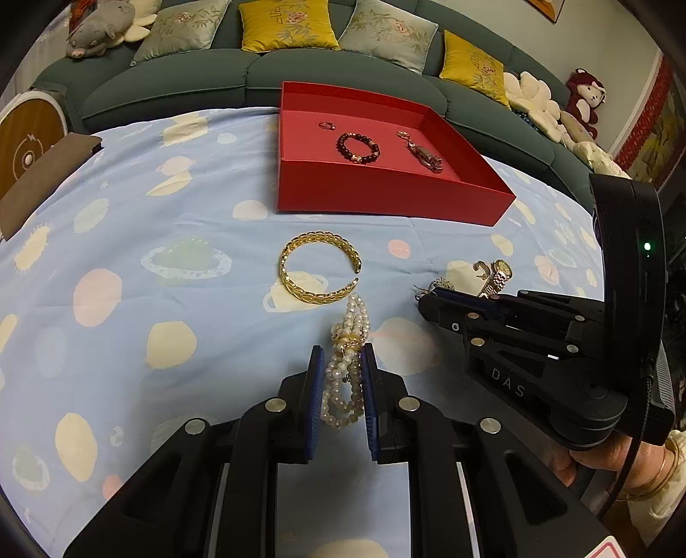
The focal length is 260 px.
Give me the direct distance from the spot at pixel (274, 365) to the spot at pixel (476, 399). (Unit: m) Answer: 0.133
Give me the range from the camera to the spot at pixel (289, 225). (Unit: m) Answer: 0.200
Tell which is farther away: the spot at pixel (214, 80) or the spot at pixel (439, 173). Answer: spot at pixel (214, 80)
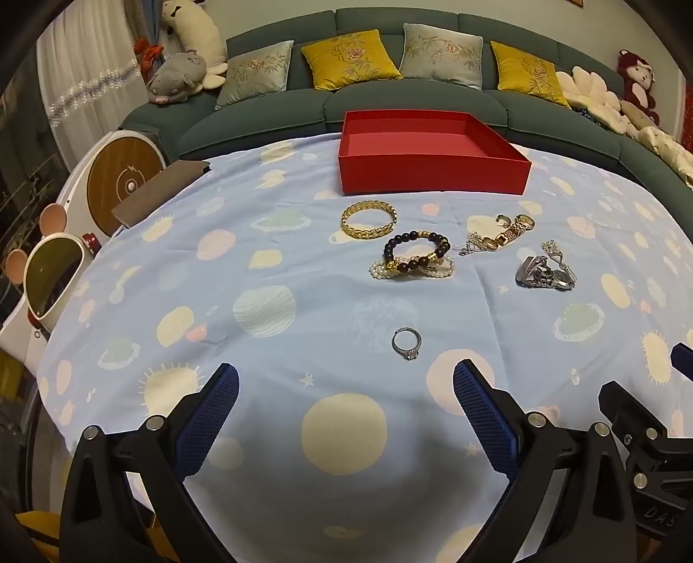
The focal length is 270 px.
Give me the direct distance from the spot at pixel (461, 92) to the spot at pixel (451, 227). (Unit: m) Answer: 0.969
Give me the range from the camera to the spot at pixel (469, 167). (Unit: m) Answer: 0.263
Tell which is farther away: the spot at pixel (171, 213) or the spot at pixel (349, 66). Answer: spot at pixel (349, 66)
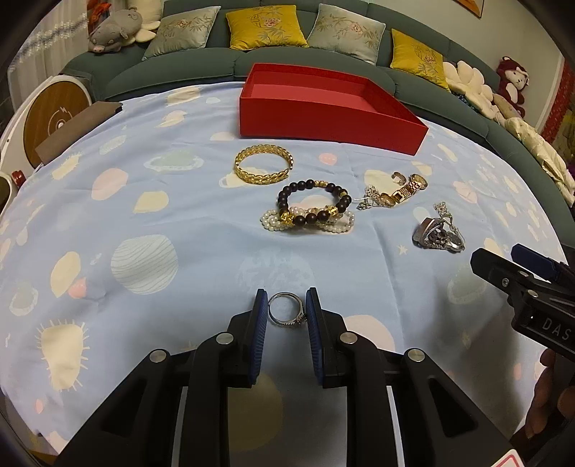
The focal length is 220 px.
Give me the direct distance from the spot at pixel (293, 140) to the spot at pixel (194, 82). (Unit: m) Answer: 0.818
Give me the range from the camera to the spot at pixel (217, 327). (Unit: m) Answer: 0.118
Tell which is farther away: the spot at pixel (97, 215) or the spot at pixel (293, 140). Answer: spot at pixel (293, 140)
